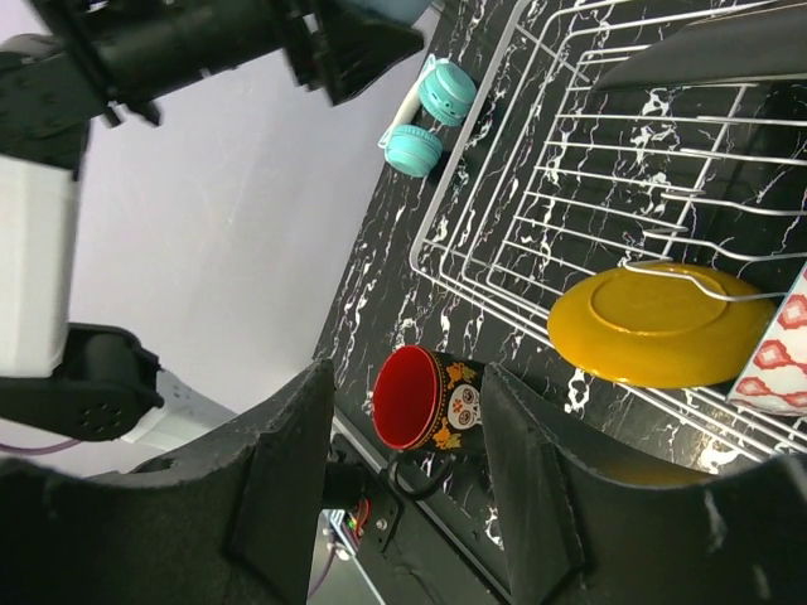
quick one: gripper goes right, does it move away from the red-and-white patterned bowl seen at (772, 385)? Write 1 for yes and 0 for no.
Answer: 0
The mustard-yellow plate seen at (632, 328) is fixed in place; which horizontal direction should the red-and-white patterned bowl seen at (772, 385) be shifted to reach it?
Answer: left
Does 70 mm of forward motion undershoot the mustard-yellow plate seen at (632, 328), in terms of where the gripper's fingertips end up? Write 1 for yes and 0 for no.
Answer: 1
